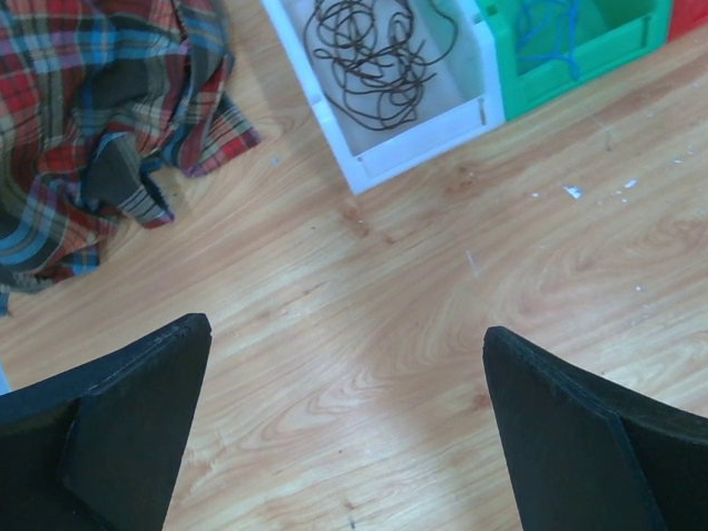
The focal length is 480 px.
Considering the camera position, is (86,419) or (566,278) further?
(566,278)

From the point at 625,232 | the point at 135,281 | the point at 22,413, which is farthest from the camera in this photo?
the point at 135,281

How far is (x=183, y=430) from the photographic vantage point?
127 mm

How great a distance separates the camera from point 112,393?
0.088m

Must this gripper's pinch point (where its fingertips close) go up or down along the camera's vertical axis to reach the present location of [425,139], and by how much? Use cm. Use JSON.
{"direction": "up", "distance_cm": 10.8}

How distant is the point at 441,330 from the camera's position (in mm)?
368

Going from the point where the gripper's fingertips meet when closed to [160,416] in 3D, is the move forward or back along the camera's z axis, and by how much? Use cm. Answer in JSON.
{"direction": "back", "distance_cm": 3.7}

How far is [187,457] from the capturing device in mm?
380

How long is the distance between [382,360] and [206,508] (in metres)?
0.186

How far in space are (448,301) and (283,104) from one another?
205 millimetres

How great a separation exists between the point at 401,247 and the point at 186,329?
26.0 cm

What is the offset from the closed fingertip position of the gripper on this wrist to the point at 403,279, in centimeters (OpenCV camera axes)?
(4.1, -0.9, 22.3)

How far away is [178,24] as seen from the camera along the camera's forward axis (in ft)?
1.130

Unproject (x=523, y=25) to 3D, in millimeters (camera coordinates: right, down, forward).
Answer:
(111, -157, 314)

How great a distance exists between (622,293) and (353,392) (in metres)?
0.216

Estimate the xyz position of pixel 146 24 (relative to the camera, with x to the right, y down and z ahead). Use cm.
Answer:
(-15.0, -17.4, 34.1)

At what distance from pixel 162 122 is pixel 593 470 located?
36.0cm

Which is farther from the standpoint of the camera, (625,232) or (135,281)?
(135,281)

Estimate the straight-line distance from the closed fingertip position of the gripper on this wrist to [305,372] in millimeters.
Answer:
238

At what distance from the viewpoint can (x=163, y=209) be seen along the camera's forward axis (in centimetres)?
34.7

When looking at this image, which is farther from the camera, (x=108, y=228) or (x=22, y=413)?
(x=108, y=228)

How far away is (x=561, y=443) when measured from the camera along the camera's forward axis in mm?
94

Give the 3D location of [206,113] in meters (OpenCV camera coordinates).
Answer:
(-0.116, -0.119, 0.373)

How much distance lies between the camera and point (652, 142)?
0.362 meters

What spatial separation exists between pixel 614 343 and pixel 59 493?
37.4 centimetres

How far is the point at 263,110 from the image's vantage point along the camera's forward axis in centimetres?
38.7

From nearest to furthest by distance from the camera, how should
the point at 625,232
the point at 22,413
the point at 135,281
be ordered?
the point at 22,413
the point at 625,232
the point at 135,281
